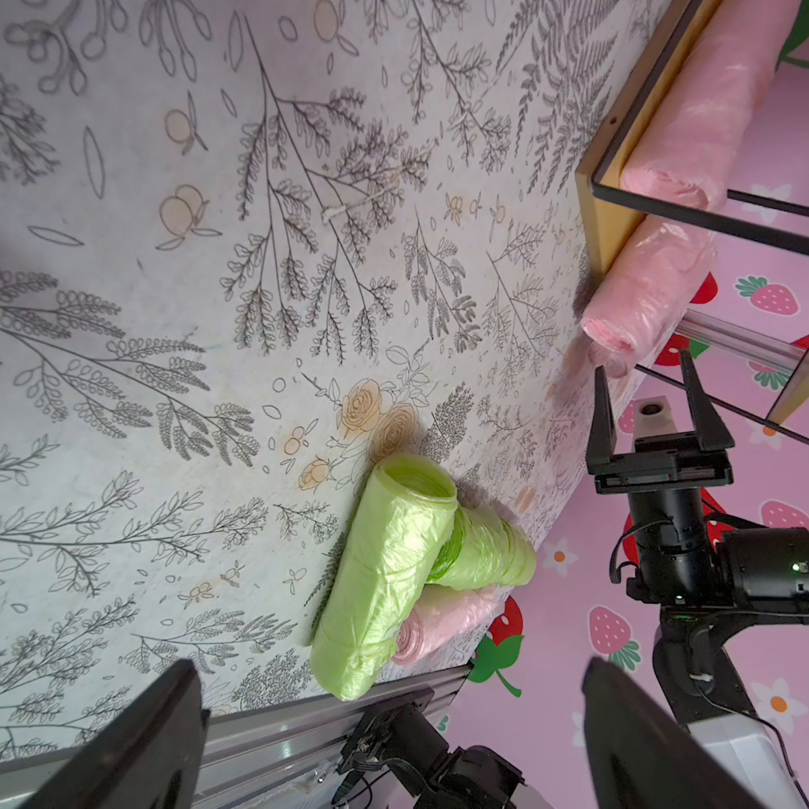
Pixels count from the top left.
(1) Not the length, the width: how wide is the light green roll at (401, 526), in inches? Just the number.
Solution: 1.9
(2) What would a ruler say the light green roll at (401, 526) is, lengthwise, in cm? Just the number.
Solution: 14.2
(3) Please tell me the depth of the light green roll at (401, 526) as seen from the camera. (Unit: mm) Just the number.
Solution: 237
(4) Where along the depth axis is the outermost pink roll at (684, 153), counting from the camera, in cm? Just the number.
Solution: 27.8
